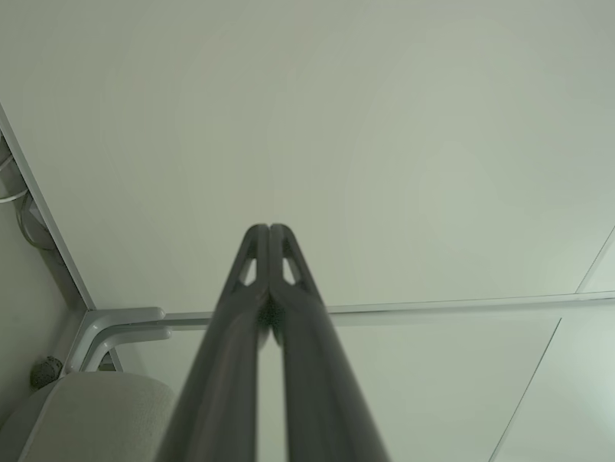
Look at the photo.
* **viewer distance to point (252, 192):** 70.2 centimetres
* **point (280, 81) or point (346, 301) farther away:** point (346, 301)
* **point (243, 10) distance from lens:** 51.2 centimetres
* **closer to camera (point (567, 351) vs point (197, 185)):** point (197, 185)
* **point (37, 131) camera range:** 58.6 centimetres
